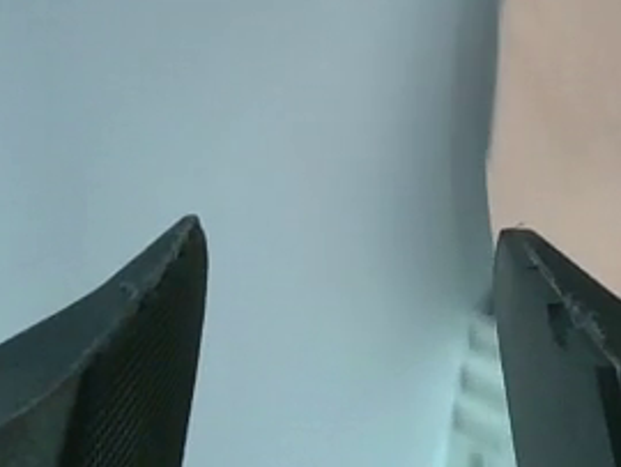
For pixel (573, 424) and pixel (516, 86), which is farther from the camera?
pixel (516, 86)
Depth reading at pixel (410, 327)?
16.6 inches
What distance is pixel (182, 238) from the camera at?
5.5 inches
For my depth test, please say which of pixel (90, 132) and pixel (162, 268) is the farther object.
pixel (90, 132)
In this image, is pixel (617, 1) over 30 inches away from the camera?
no
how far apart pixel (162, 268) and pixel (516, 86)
10.0 inches
